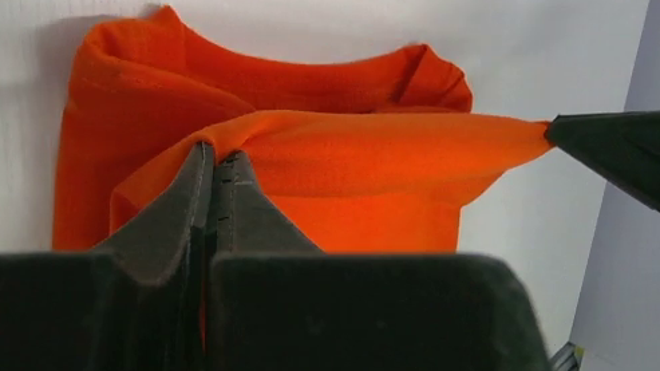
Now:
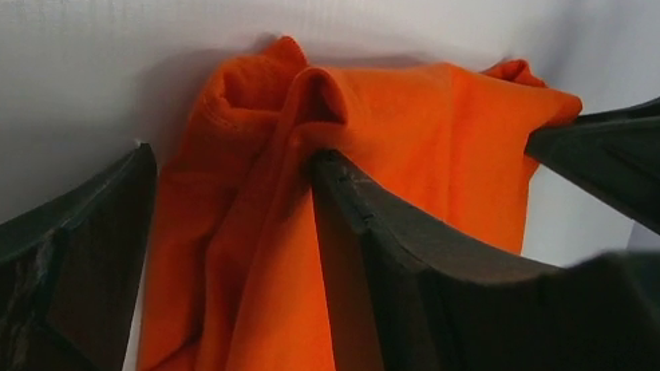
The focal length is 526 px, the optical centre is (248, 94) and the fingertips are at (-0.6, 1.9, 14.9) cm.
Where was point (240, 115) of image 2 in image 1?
[121, 64]
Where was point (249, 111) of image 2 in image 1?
[130, 62]
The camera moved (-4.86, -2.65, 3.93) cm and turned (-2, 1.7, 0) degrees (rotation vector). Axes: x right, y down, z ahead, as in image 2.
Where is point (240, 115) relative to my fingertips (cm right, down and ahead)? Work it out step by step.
In image 1: (121, 64)
Lens distortion: small
With the camera's turn undone = (121, 64) rotated by (2, -1.7, 0) degrees = (104, 45)
Disparity in x = 104 - 240 = -136 px
Pixels from centre = 104 - 248 = -144 px
Depth = (focal length * move right - pixels from centre * move ahead) / disparity = (526 * (-4.86) - (-144) * 3.93) / (-136) = (-2556.36 - (-565.92)) / (-136) = -1990.44 / (-136) = 14.6 cm
Right of the camera = (x - centre x) * depth / focal length = (240 - 248) * 14.6 / 526 = -0.2 cm
Down from the camera = (y - centre y) * depth / focal length = (115 - 94) * 14.6 / 526 = 0.6 cm
Offset = (right, down, depth) - fingertips = (-0.2, 0.6, 14.6) - (-0.6, 1.9, 14.9) = (0.4, -1.3, -0.3) cm
Is that point where the fingertips would close? maybe
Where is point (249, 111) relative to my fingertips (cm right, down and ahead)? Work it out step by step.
In image 1: (130, 62)
Lens distortion: small
With the camera's turn undone = (130, 62) rotated by (2, -1.7, 0) degrees = (113, 43)
Disparity in x = 113 - 249 = -136 px
Pixels from centre = 113 - 248 = -135 px
Depth = (focal length * move right - pixels from centre * move ahead) / disparity = (526 * (-4.86) - (-135) * 3.93) / (-136) = (-2556.36 - (-530.55)) / (-136) = -2025.81 / (-136) = 14.9 cm
Right of the camera = (x - centre x) * depth / focal length = (249 - 248) * 14.9 / 526 = 0.0 cm
Down from the camera = (y - centre y) * depth / focal length = (111 - 94) * 14.9 / 526 = 0.5 cm
Offset = (right, down, depth) - fingertips = (0.0, 0.5, 14.9) - (-0.6, 1.9, 14.9) = (0.6, -1.4, 0.0) cm
Is that point where the fingertips would close? maybe
